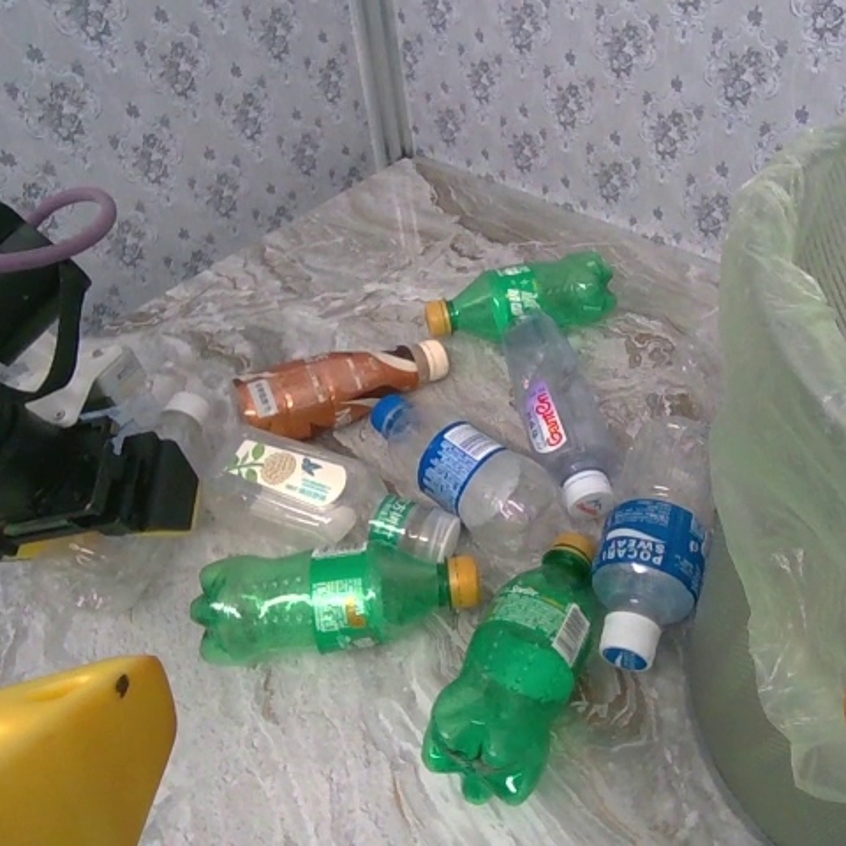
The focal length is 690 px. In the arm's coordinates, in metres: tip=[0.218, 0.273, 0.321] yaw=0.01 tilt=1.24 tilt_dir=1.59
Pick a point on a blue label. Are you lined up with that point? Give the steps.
Blue label: pixel (459, 448)
Where the gripper would land if lowered straight down: below the picture
Error right in the picture ≈ -0.039 m
Error up in the picture ≈ 0.265 m
Picture right, in the arm's axes = (cos(yaw), sin(yaw)) = (cos(0.01), sin(0.01)) = (1.000, 0.010)
Picture up, in the arm's axes = (-sin(yaw), cos(yaw)) = (-0.010, 1.000)
Move = error right × picture right + error up × picture up = -0.039 × (1.000, 0.010) + 0.265 × (-0.010, 1.000) = (-0.042, 0.265) m
New position = tip + move = (0.218, 0.273) + (-0.042, 0.265) = (0.176, 0.538) m
Length of the move = √((-0.042)² + 0.265²) = 0.268 m
Lined up (within 0.02 m)? 0.268 ≥ 0.02, so no
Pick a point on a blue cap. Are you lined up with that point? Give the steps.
Blue cap: pixel (388, 406)
Where the gripper would land if lowered straight down: below the picture
Error right in the picture ≈ -0.094 m
Error up in the picture ≈ 0.324 m
Picture right, in the arm's axes = (cos(yaw), sin(yaw)) = (cos(0.01), sin(0.01)) = (1.000, 0.010)
Picture up, in the arm's axes = (-sin(yaw), cos(yaw)) = (-0.010, 1.000)
Move = error right × picture right + error up × picture up = -0.094 × (1.000, 0.010) + 0.324 × (-0.010, 1.000) = (-0.097, 0.323) m
New position = tip + move = (0.218, 0.273) + (-0.097, 0.323) = (0.121, 0.596) m
Length of the move = √((-0.097)² + 0.323²) = 0.337 m
Lined up (within 0.02 m)? 0.337 ≥ 0.02, so no
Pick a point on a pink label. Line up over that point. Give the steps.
Pink label: pixel (545, 427)
Where the gripper would land if lowered straight down: below the picture
Error right in the picture ≈ 0.018 m
Error up in the picture ≈ 0.291 m
Picture right, in the arm's axes = (cos(yaw), sin(yaw)) = (cos(0.01), sin(0.01)) = (1.000, 0.010)
Picture up, in the arm's axes = (-sin(yaw), cos(yaw)) = (-0.010, 1.000)
Move = error right × picture right + error up × picture up = 0.018 × (1.000, 0.010) + 0.291 × (-0.010, 1.000) = (0.015, 0.291) m
New position = tip + move = (0.218, 0.273) + (0.015, 0.291) = (0.233, 0.564) m
Length of the move = √(0.015² + 0.291²) = 0.291 m
Lined up before the move (within 0.02 m)? 0.291 ≥ 0.02, so no
